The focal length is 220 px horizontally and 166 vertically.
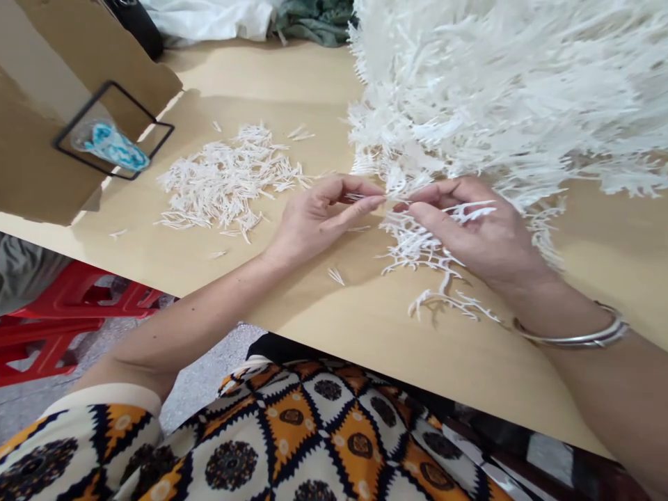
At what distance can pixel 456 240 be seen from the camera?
0.671ft

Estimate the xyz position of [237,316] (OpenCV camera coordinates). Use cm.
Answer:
(-10.6, 9.5, 22.0)

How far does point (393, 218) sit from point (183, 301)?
0.26 meters

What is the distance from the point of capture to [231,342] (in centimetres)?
93.7

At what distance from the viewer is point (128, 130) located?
295 millimetres

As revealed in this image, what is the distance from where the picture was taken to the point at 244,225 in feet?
0.92

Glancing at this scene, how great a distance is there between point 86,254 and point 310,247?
14.17 inches

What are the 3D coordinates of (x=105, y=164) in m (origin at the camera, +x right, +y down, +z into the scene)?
(-0.367, -0.184, 0.282)

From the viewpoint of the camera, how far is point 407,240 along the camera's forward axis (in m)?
0.26

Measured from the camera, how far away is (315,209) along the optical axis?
0.20 metres

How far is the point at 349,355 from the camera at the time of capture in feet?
0.82

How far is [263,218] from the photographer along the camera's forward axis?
0.28m

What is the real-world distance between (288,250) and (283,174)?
16.8 centimetres

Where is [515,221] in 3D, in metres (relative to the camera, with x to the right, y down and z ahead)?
(0.141, -0.031, 0.214)

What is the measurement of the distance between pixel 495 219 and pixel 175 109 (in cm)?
51.1

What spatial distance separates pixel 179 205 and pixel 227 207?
0.255ft

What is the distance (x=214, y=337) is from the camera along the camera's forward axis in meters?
0.22

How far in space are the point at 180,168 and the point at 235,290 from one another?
0.28 m
